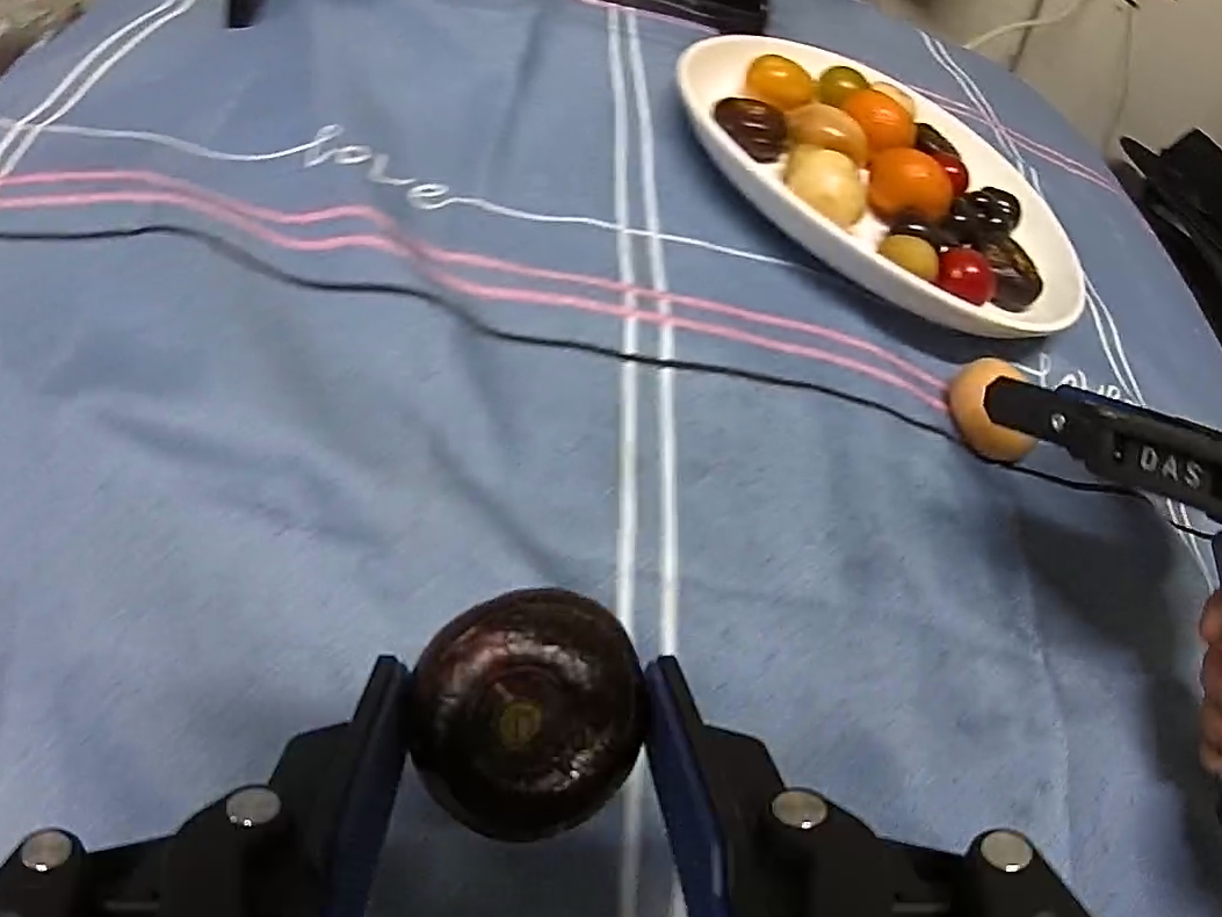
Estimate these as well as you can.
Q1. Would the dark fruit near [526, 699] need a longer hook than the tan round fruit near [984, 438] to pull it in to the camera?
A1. no

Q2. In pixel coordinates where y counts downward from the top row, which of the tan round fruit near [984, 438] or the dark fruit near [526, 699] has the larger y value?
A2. the dark fruit

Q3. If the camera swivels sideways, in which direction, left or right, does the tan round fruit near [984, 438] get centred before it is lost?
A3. right

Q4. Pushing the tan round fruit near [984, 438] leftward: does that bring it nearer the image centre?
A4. yes

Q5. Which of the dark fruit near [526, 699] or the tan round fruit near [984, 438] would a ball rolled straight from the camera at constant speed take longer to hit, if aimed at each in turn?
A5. the tan round fruit

